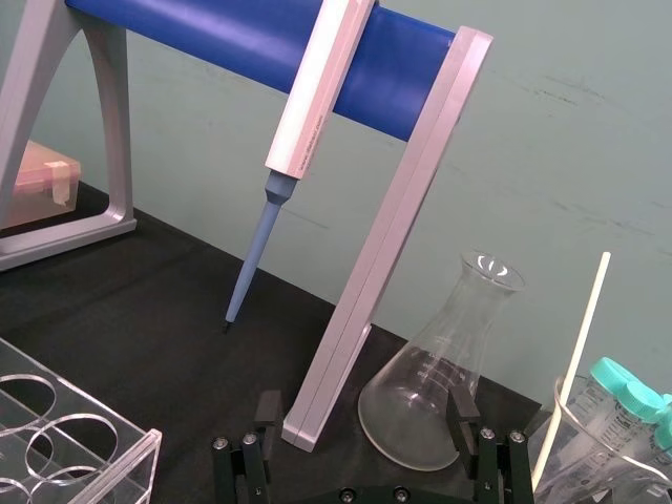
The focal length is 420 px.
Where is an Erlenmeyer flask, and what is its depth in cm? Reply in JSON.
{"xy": [404, 399], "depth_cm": 27.5}
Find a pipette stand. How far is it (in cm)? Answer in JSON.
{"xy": [343, 338], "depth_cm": 25.9}
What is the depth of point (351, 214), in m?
0.681
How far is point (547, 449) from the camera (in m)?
0.248
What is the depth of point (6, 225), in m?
0.372
